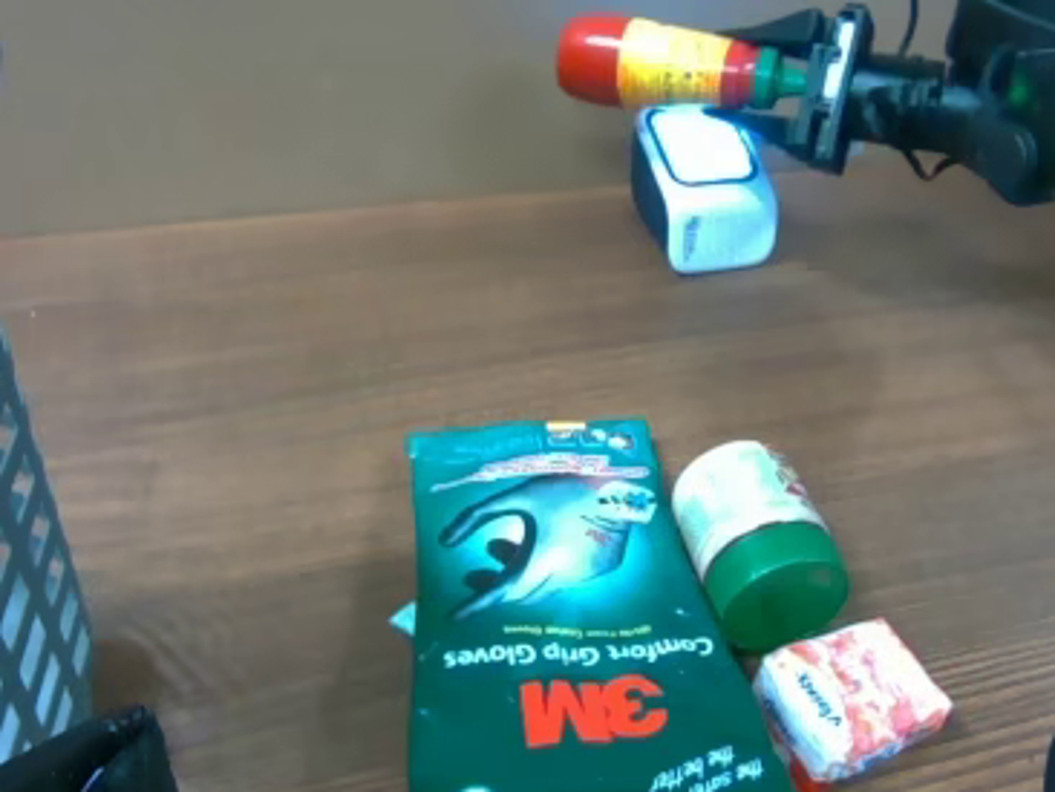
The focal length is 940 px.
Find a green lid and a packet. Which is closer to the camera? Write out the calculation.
Green lid: pixel (779, 574), depth ≈ 41.7 cm
Packet: pixel (601, 784), depth ≈ 33.7 cm
Compare the depths: 33.7 < 41.7
Closer: packet
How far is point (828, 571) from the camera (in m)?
0.425
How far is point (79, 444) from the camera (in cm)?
53.4
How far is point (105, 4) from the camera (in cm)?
61.9
